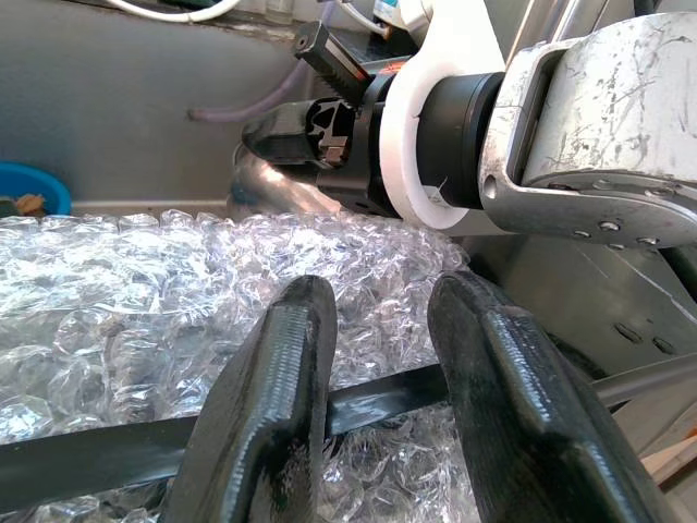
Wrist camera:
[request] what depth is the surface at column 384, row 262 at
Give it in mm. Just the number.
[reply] 132
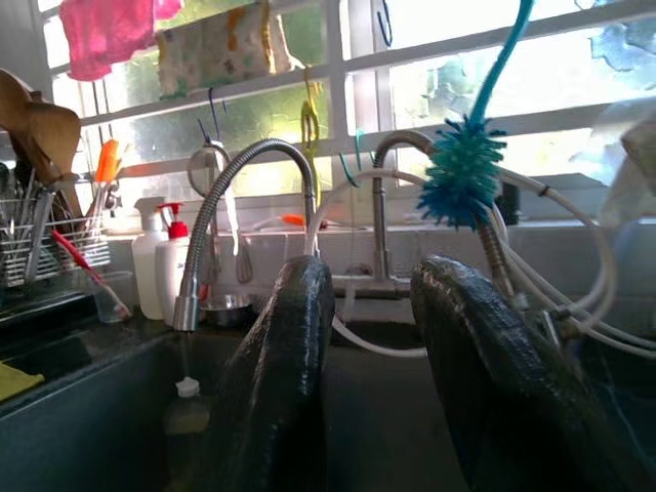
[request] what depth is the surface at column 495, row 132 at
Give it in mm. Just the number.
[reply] 327
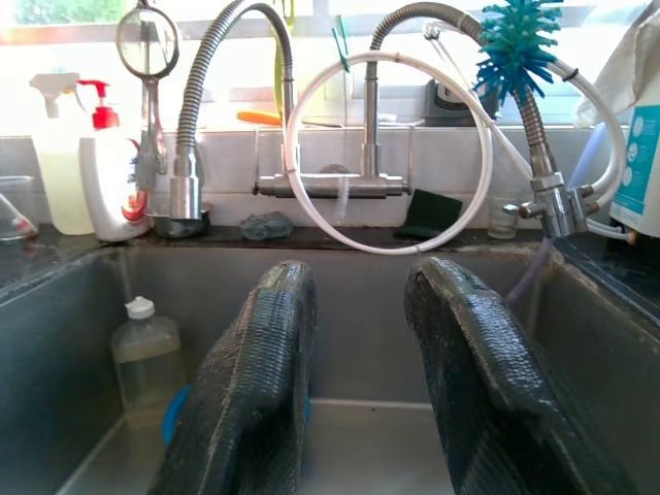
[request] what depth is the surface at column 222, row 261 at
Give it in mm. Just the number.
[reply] 521
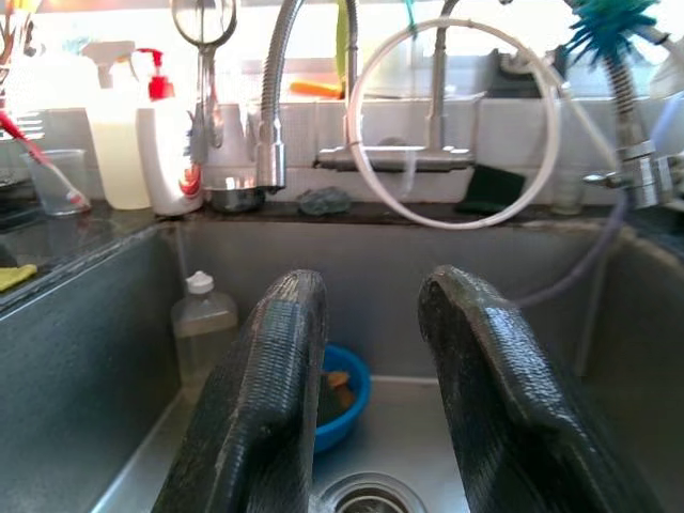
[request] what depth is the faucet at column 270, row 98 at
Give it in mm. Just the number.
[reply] 336
